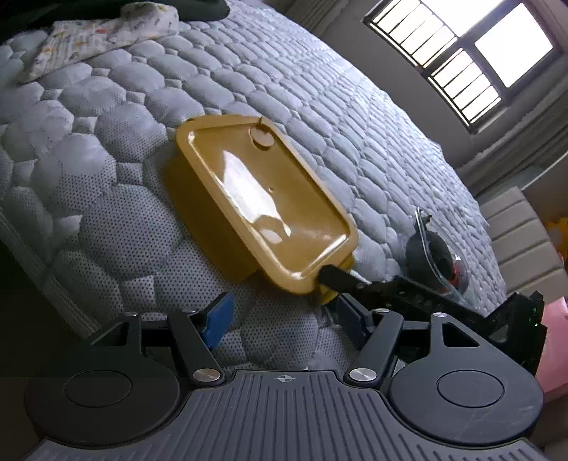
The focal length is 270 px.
How much distance separates the camera from the quilted grey mattress located at (x=106, y=220)? 15.5 centimeters
i need the depth for the yellow container lid located at (x=262, y=205) 23.4 centimeters
is the spot at pixel (x=257, y=204) behind the spot at pixel (x=296, y=134) depth-wise
Return a boolean. False
Estimate depth: the spot at pixel (x=432, y=240). 32.8 centimeters
Which is the far one, the spot at pixel (x=96, y=234) or the spot at pixel (x=262, y=6)? The spot at pixel (x=262, y=6)
The spot at pixel (x=506, y=280): less than 160 centimeters from camera? Return a boolean. True
